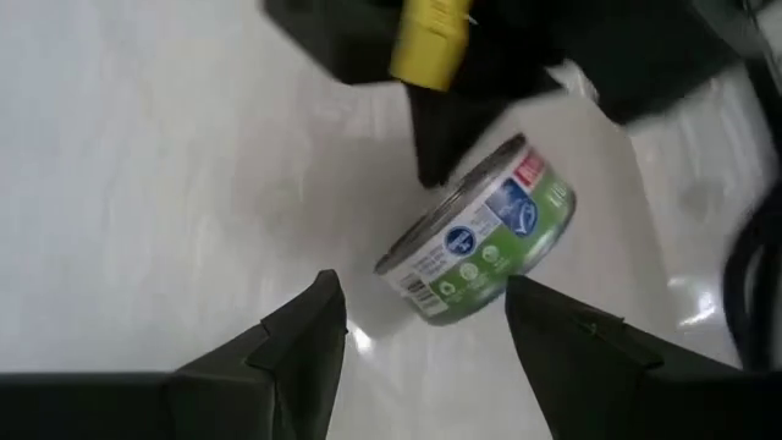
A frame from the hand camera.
Tell me how far into the scene the can seen at <484, 236> sits, measured from the camera. Use a full sentence. In camera coordinates, the can seen at <484, 236> has a depth of 13.3 cm.
is it lined up with the can seen at <484, 236> within 0.78 cm or not
Return a boolean. False
